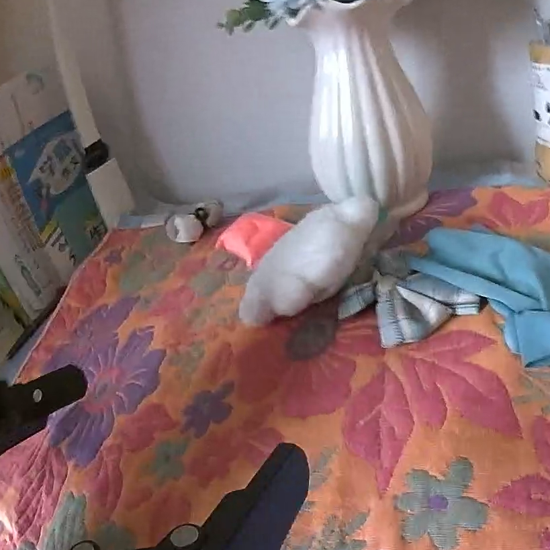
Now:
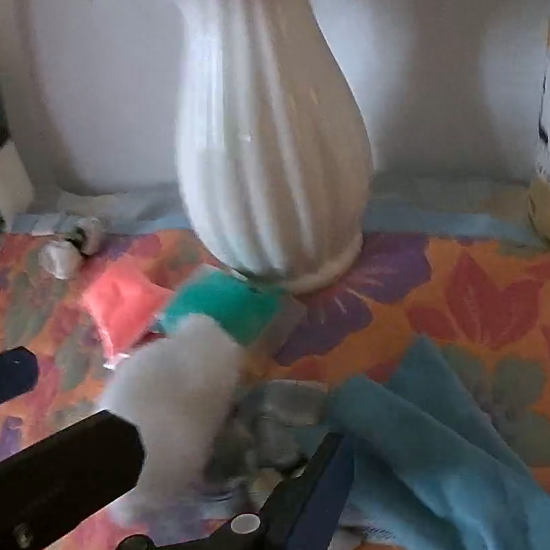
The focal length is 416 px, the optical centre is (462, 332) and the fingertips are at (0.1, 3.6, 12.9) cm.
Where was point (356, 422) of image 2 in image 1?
[441, 246]
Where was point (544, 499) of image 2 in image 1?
out of view
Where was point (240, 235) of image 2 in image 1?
[359, 178]
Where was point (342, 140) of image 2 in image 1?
[419, 125]
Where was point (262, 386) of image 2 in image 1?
[378, 254]
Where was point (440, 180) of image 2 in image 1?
[476, 162]
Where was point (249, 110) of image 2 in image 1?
[366, 103]
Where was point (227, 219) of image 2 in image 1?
[352, 167]
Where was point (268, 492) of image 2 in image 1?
[389, 286]
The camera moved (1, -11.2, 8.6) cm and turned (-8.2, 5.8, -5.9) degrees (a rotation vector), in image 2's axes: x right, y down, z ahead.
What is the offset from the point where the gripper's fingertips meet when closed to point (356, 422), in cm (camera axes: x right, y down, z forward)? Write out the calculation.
In image 1: (441, 246)
Lens distortion: small
Without the rotation = (441, 246) rotated by (8.2, -5.8, 5.9) degrees = (409, 176)
Disparity in y = 176 - 422 = -246 px
Pixels from centre = 176 - 332 = -156 px
Depth = (focal length · move down - pixels from centre · move ahead) / disparity = (416 · (-11.2) - (-156) · 8.6) / (-246) = (-4659.2 - (-1341.6)) / (-246) = -3317.6 / (-246) = 13.5 cm
Right of the camera ≈ -3.6 cm
Down from the camera ≈ 3.0 cm
Offset = (right, down, depth) - fingertips = (-3.6, 3.0, 13.5) - (0.1, 3.6, 12.9) = (-3.7, -0.6, 0.6) cm
Between the fingers? maybe
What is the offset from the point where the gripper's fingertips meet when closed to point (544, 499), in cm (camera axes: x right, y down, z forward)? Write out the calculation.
In image 1: out of view, so can't triangulate
Depth ≈ 11.9 cm
Right of the camera ≈ 2.5 cm
Down from the camera ≈ 5.1 cm
Offset = (right, down, depth) - fingertips = (2.5, 5.1, 11.9) - (0.1, 3.6, 12.9) = (2.4, 1.5, -1.0) cm
Between the fingers? maybe
